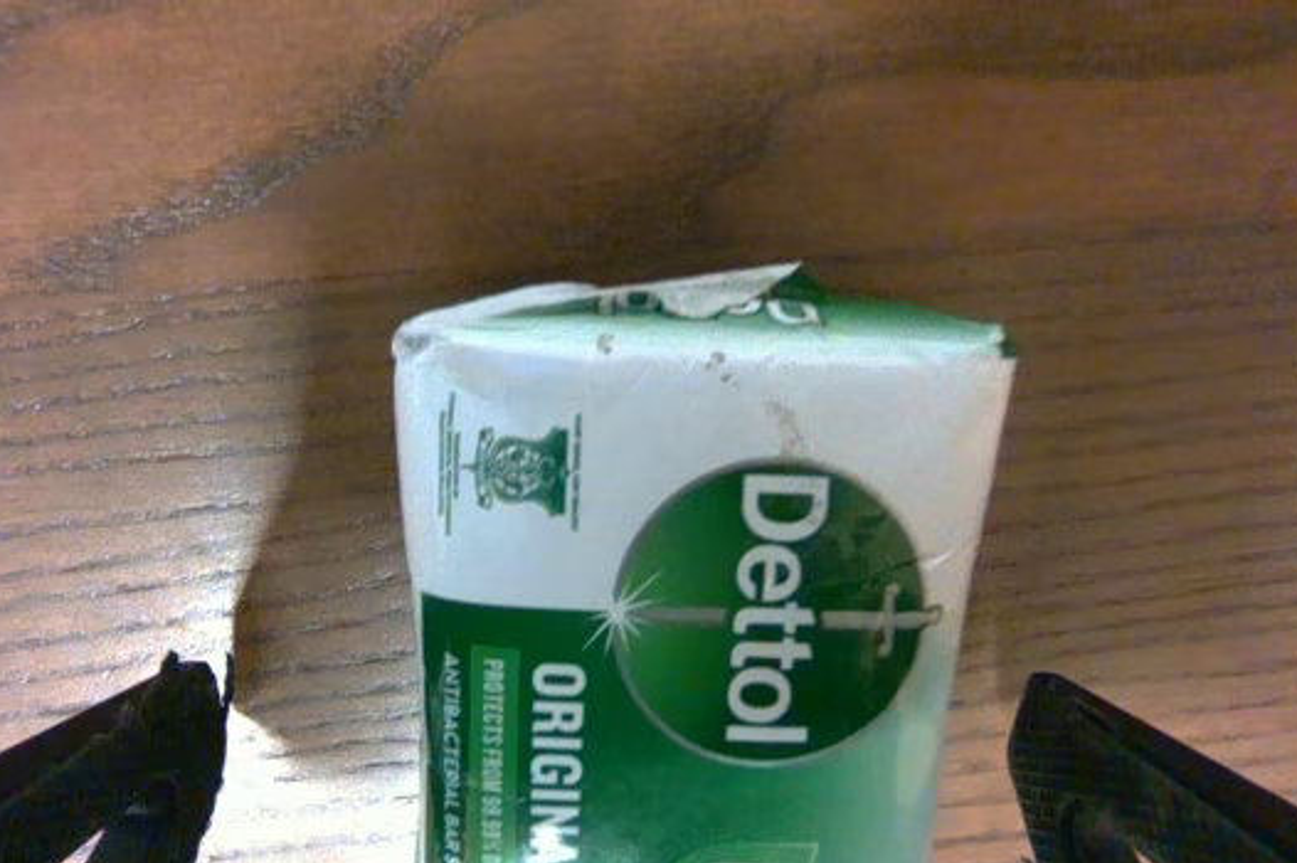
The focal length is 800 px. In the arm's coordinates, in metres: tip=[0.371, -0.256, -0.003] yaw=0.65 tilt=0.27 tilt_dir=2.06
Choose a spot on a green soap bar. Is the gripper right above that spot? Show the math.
Green soap bar: at (711, 644)
Spot straight below the gripper: (612, 733)
Offset right in the image: about 0.008 m
Offset up in the image: about 0.020 m
Image right, in the arm's axes = (cos(yaw), sin(yaw)) = (cos(0.65), sin(0.65)) = (0.796, 0.605)
Image up, in the arm's axes = (-sin(yaw), cos(yaw)) = (-0.605, 0.796)
Move = offset right * image right + offset up * image up = 0.008 * (0.796, 0.605) + 0.020 * (-0.605, 0.796) = (-0.006, 0.021) m
Goal = tip + move = (0.371, -0.256) + (-0.006, 0.021) = (0.365, -0.235) m
Length of the move = sqrt((-0.006)^2 + 0.021^2) = 0.022 m
Lined up (within 0.02 m)? 0.022 >= 0.02, so no
